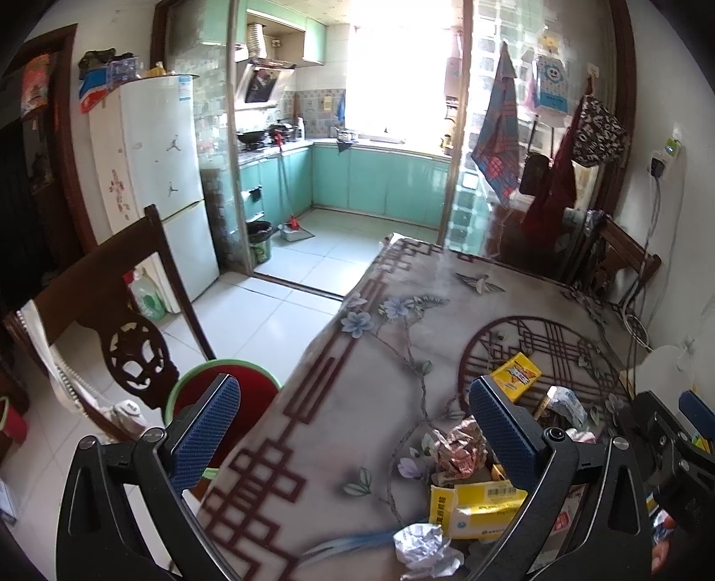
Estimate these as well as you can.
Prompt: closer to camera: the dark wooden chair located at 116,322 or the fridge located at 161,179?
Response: The dark wooden chair is nearer the lens.

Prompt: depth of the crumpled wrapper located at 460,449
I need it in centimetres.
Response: About 25.5 cm.

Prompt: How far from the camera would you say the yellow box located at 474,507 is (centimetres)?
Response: Its depth is about 20.8 cm.

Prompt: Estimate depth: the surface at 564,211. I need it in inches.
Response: Roughly 33.6 in from the viewpoint.

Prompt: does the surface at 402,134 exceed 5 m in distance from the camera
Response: no

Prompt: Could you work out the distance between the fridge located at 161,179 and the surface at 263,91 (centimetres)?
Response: About 160.0 cm.

